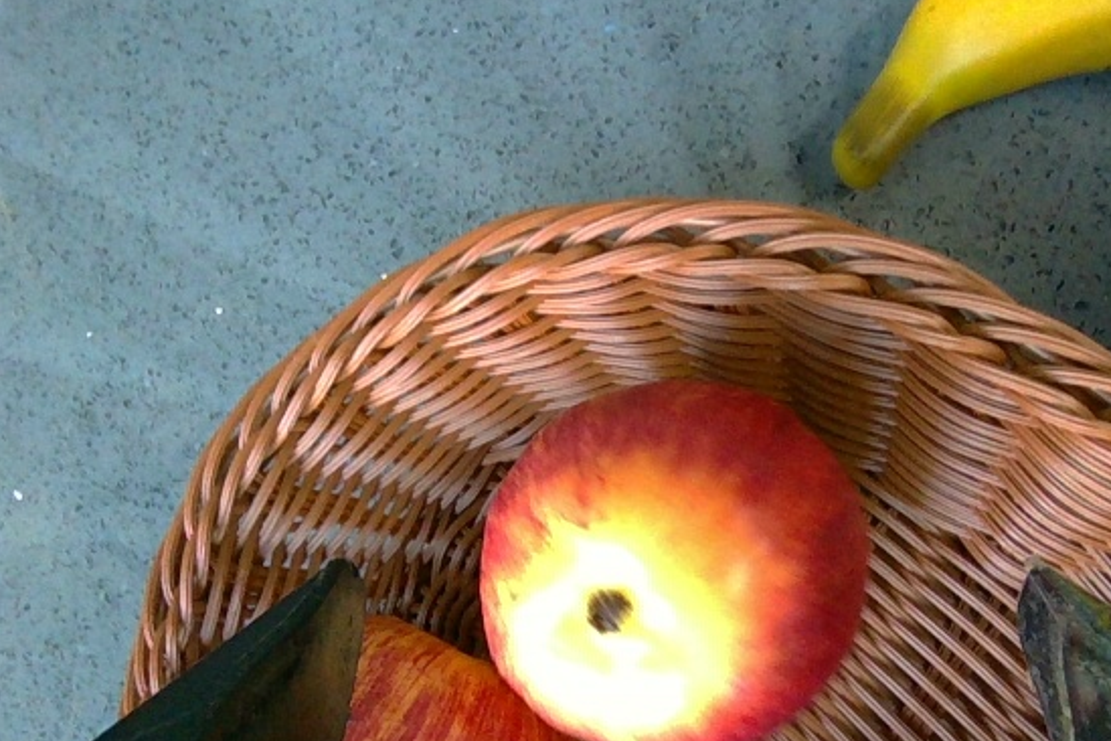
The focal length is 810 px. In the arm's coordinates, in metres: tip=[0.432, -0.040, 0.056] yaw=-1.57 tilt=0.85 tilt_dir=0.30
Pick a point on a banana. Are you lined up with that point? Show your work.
Banana: pixel (1041, 3)
Spot straight below the gripper: (725, 605)
Offset right in the picture ≈ 0.071 m
Offset up in the picture ≈ 0.139 m
Picture right, in the arm's axes = (cos(yaw), sin(yaw)) = (cos(-1.57), sin(-1.57)) = (0.001, -1.000)
Picture up, in the arm's axes = (-sin(yaw), cos(yaw)) = (1.000, 0.001)
Move = offset right × picture right + offset up × picture up = 0.071 × (0.001, -1.000) + 0.139 × (1.000, 0.001) = (0.139, -0.071) m
Target = tip + move = (0.432, -0.040) + (0.139, -0.071) = (0.571, -0.111) m
Distance to move = √(0.139² + (-0.071)²) = 0.156 m
Lined up (within 0.02 m)? 0.156 ≥ 0.02, so no
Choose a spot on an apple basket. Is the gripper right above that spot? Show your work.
Apple basket: pixel (1000, 440)
Spot straight below the gripper: (725, 605)
Offset right in the picture ≈ 0.049 m
Offset up in the picture ≈ 0.032 m
Picture right, in the arm's axes = (cos(yaw), sin(yaw)) = (cos(-1.57), sin(-1.57)) = (0.001, -1.000)
Picture up, in the arm's axes = (-sin(yaw), cos(yaw)) = (1.000, 0.001)
Move = offset right × picture right + offset up × picture up = 0.049 × (0.001, -1.000) + 0.032 × (1.000, 0.001) = (0.032, -0.049) m
Target = tip + move = (0.432, -0.040) + (0.032, -0.049) = (0.464, -0.089) m
Distance to move = √(0.032² + (-0.049)²) = 0.059 m
Lined up (within 0.02 m)? 0.059 ≥ 0.02, so no
